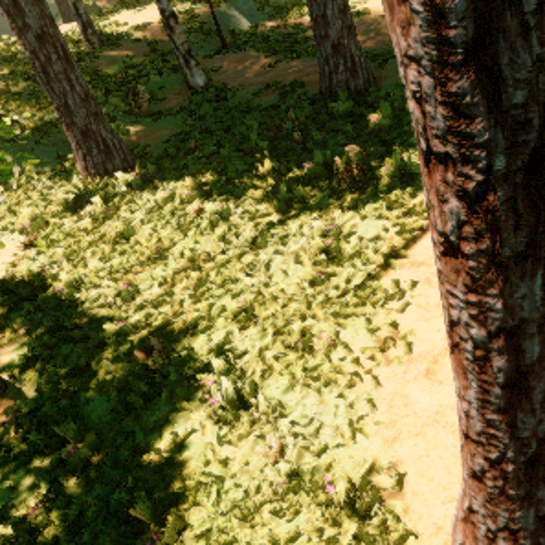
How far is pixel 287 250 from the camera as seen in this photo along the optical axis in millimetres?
10577

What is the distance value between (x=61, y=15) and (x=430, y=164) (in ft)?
118

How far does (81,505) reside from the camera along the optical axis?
23.9 ft

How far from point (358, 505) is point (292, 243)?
5656mm

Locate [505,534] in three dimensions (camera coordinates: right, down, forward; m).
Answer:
(1.83, 2.06, 4.26)

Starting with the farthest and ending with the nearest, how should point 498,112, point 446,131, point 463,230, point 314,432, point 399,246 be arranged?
1. point 399,246
2. point 314,432
3. point 463,230
4. point 446,131
5. point 498,112

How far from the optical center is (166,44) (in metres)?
23.4

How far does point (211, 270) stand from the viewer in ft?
35.4

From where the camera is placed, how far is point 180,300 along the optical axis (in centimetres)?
1033

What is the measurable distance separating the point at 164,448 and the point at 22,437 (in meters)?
2.50

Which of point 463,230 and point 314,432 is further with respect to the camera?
point 314,432

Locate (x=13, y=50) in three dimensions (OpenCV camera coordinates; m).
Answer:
(-9.74, -8.29, 24.58)

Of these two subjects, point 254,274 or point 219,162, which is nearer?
point 254,274

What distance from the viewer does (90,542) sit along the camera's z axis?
22.2 ft

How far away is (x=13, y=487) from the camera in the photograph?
8.04 metres

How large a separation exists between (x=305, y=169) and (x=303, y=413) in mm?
6472

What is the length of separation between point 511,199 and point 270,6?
97.8 ft

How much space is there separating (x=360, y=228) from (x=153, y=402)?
15.1ft

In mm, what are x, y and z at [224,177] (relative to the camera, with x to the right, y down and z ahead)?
(-999, -2048, 13610)

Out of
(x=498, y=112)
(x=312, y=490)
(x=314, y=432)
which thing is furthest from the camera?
(x=314, y=432)

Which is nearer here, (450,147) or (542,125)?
(542,125)

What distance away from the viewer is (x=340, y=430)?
690cm

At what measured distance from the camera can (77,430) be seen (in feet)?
26.8
